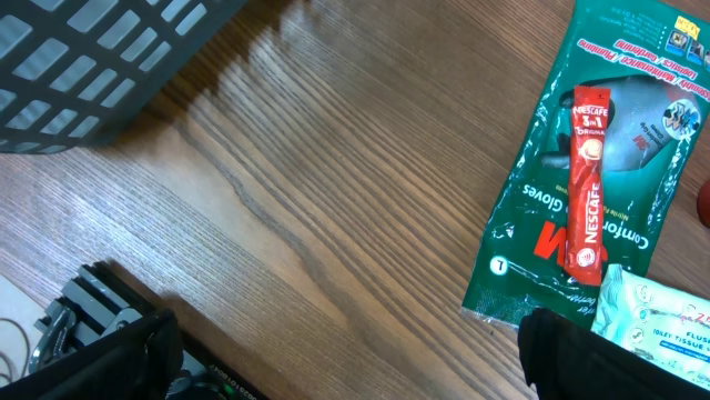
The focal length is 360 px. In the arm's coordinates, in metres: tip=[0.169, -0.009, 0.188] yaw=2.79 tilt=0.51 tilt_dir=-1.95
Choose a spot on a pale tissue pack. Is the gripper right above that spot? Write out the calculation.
Pale tissue pack: pixel (651, 318)
Where the gripper would land: (351, 254)
Offset right in the image ≈ 0.225 m
Offset up in the image ≈ -0.043 m
Image right, in the arm's axes = (cos(yaw), sin(yaw)) = (cos(2.79), sin(2.79)) = (-0.939, 0.344)
Image up, in the arm's axes = (-sin(yaw), cos(yaw)) = (-0.344, -0.939)
Move = offset right * image right + offset up * image up = 0.225 * (-0.939, 0.344) + (-0.043) * (-0.344, -0.939) = (-0.196, 0.118) m
Goal = tip + move = (0.169, -0.009) + (-0.196, 0.118) = (-0.027, 0.109) m
Distance to move = sqrt((-0.196)^2 + 0.118^2) = 0.229 m
Lined up (within 0.02 m)? 0.229 >= 0.02, so no
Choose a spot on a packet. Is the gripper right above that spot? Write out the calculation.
Packet: pixel (632, 50)
Where the gripper would land: (351, 254)
Offset right in the image ≈ 0.226 m
Offset up in the image ≈ 0.166 m
Image right, in the arm's axes = (cos(yaw), sin(yaw)) = (cos(2.79), sin(2.79)) = (-0.939, 0.344)
Image up, in the arm's axes = (-sin(yaw), cos(yaw)) = (-0.344, -0.939)
Move = offset right * image right + offset up * image up = 0.226 * (-0.939, 0.344) + 0.166 * (-0.344, -0.939) = (-0.269, -0.078) m
Goal = tip + move = (0.169, -0.009) + (-0.269, -0.078) = (-0.100, -0.087) m
Distance to move = sqrt((-0.269)^2 + (-0.078)^2) = 0.280 m
Lined up (within 0.02 m)? 0.280 >= 0.02, so no
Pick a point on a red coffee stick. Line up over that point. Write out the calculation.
Red coffee stick: pixel (590, 110)
Where the gripper would land: (351, 254)
Offset right in the image ≈ 0.189 m
Offset up in the image ≈ 0.116 m
Image right, in the arm's axes = (cos(yaw), sin(yaw)) = (cos(2.79), sin(2.79)) = (-0.939, 0.344)
Image up, in the arm's axes = (-sin(yaw), cos(yaw)) = (-0.344, -0.939)
Move = offset right * image right + offset up * image up = 0.189 * (-0.939, 0.344) + 0.116 * (-0.344, -0.939) = (-0.217, -0.044) m
Goal = tip + move = (0.169, -0.009) + (-0.217, -0.044) = (-0.048, -0.053) m
Distance to move = sqrt((-0.217)^2 + (-0.044)^2) = 0.221 m
Lined up before moving (within 0.02 m)? 0.221 >= 0.02, so no
